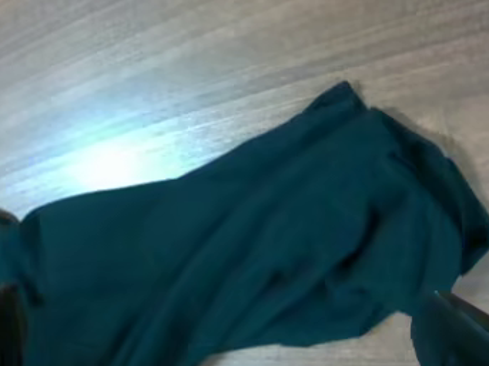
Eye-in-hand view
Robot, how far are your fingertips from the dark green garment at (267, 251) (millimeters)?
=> 259
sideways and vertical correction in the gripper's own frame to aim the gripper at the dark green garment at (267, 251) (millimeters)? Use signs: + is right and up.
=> 27, -150
